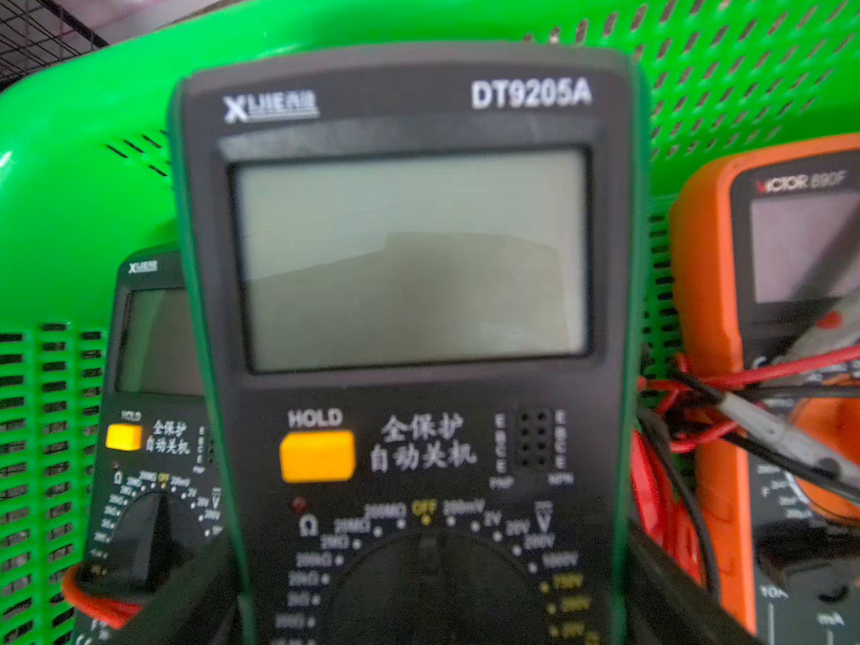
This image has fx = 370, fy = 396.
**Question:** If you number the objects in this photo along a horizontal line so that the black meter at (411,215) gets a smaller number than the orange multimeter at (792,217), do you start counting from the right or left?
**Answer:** left

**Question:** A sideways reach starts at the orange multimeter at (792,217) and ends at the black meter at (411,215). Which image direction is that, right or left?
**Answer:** left

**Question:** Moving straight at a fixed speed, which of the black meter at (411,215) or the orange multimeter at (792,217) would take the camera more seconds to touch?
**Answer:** the orange multimeter

